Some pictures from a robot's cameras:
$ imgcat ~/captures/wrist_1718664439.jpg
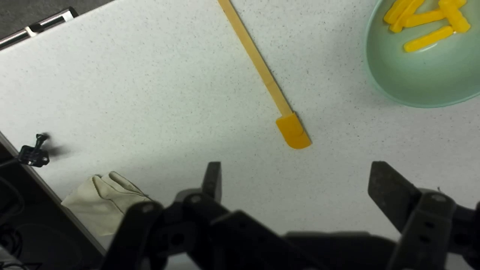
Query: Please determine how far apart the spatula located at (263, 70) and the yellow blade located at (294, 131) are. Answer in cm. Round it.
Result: 12cm
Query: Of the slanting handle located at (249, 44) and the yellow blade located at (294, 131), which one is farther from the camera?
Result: the yellow blade
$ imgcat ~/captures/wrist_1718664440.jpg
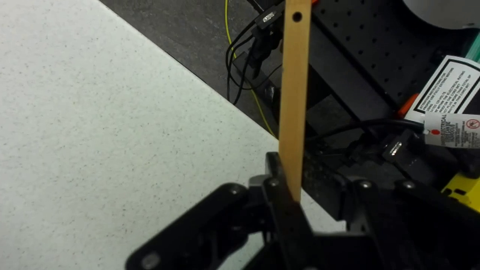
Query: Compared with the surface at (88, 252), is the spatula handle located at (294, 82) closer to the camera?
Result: yes
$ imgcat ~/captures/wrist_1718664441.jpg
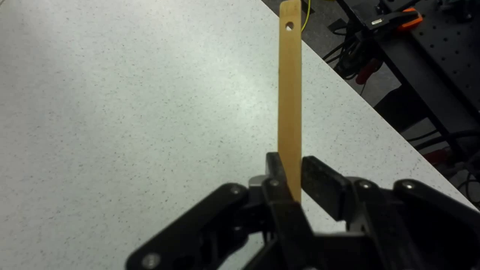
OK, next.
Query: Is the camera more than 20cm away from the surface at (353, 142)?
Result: yes
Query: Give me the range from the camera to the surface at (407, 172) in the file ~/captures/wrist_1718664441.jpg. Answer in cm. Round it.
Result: 29cm
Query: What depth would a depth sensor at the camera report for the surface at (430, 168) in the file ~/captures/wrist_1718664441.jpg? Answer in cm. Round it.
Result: 29cm
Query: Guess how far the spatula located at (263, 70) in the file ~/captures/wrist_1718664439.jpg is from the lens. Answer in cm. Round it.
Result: 41cm
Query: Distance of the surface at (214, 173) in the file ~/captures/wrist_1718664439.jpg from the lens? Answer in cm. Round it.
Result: 14cm
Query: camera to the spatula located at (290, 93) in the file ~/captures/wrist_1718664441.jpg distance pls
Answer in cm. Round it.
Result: 16cm
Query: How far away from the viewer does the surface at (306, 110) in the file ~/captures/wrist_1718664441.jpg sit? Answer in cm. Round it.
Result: 32cm
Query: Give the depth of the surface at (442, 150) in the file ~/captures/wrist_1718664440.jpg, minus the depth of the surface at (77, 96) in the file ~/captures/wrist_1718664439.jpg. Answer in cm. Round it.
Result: -11cm
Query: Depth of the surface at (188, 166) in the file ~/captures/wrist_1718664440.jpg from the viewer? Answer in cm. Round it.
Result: 30cm
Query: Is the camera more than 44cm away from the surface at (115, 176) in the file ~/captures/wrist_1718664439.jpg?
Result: yes
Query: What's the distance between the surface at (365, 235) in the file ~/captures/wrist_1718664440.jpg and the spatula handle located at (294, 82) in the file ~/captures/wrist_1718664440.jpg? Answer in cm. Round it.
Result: 9cm
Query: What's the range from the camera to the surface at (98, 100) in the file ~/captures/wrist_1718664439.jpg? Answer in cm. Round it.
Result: 48cm
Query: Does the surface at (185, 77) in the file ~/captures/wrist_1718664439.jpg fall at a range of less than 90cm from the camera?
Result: yes
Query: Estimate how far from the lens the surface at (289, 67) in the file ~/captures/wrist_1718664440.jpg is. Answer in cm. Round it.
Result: 15cm
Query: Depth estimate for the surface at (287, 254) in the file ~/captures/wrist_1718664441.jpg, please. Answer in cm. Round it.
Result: 8cm
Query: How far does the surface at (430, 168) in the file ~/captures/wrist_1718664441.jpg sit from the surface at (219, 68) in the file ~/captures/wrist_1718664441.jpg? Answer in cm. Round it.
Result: 26cm
